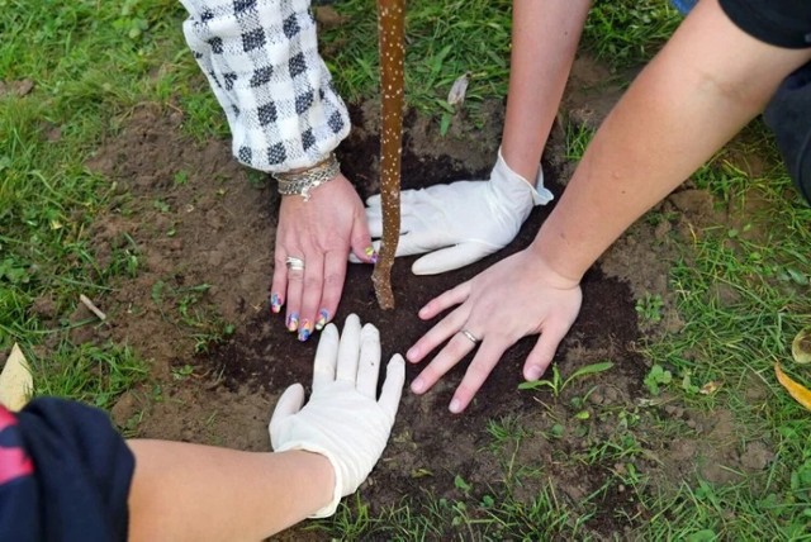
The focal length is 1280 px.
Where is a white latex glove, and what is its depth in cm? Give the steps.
Pixel: (342, 408)
Edge pixels: (314, 517), (357, 319)
Size in the image = √((357 − 314)² + (517 − 319)²) = 203 px
True size ≈ 20.0 cm
Depth = focal length × true size ÷ size in the image = 1280 × 20.0 ÷ 203 = 126.1 cm
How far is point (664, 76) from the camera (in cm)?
105.0
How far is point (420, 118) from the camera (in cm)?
146.3
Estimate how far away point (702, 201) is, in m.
1.380
